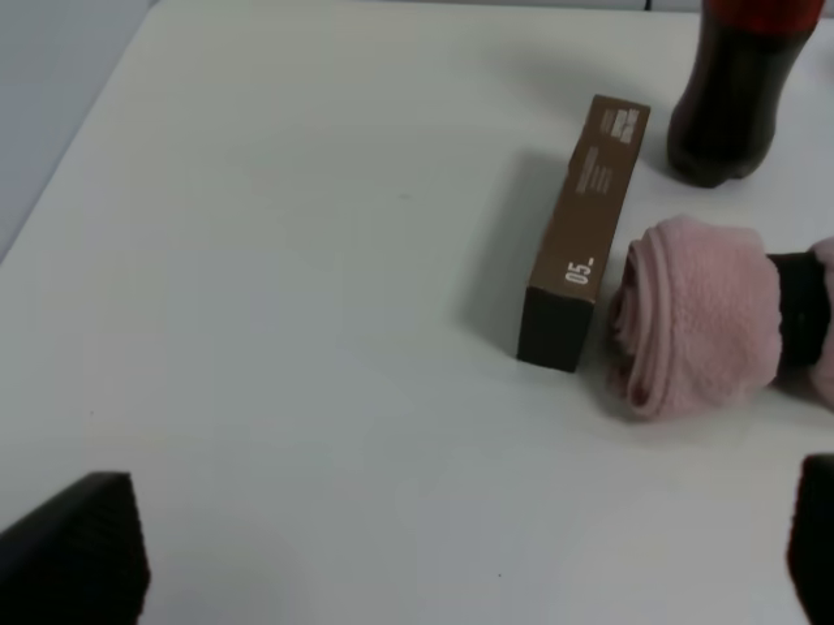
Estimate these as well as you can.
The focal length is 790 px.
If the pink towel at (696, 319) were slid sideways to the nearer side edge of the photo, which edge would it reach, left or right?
right

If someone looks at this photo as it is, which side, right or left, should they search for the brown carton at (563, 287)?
right

